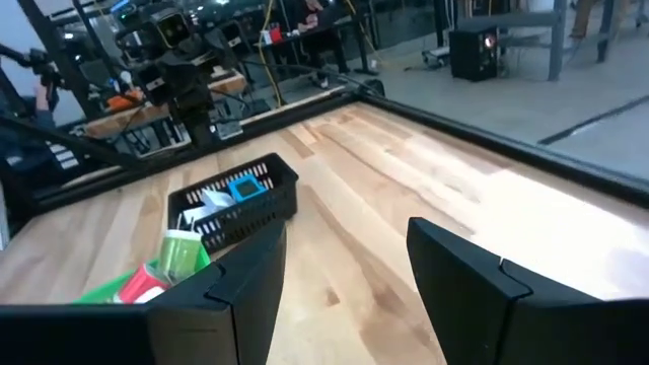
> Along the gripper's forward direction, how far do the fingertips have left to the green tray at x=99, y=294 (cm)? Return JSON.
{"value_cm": 12.4}
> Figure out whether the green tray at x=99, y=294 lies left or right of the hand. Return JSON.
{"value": "left"}
